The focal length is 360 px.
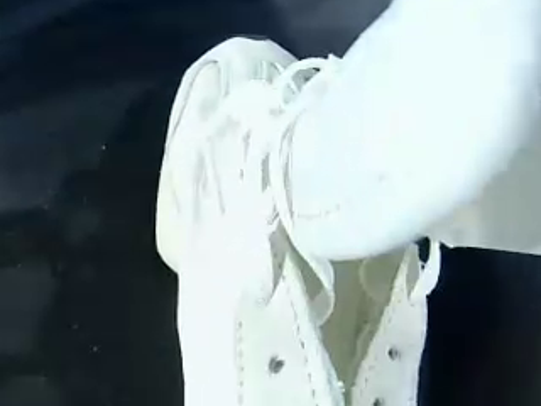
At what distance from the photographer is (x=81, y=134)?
0.18m

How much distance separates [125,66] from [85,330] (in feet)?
0.54

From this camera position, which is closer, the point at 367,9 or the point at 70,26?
the point at 70,26

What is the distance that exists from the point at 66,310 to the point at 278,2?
0.27 metres

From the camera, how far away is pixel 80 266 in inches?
6.26

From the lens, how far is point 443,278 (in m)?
0.20

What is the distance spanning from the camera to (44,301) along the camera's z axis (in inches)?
5.84

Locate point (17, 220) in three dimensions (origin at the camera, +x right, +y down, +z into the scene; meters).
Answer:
(-0.134, 0.003, 0.159)

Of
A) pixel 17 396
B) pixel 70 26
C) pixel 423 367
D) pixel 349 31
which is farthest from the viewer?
pixel 349 31

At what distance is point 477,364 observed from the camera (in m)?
0.19

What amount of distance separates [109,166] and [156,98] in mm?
52

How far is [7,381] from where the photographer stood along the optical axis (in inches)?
5.05

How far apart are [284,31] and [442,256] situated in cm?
18.4

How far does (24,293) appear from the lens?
0.482ft

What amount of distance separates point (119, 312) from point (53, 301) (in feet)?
0.12

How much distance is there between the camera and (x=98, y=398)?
0.14 meters

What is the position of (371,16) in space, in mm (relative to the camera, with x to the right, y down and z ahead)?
(97, -167, 279)

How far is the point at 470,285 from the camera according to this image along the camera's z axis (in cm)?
20.9

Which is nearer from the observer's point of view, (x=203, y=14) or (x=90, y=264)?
(x=90, y=264)

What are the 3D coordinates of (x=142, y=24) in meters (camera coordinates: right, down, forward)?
(-0.080, -0.132, 0.223)

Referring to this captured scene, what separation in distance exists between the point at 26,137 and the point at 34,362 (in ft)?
0.43

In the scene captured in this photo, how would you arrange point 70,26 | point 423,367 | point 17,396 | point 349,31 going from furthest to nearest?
point 349,31, point 70,26, point 423,367, point 17,396
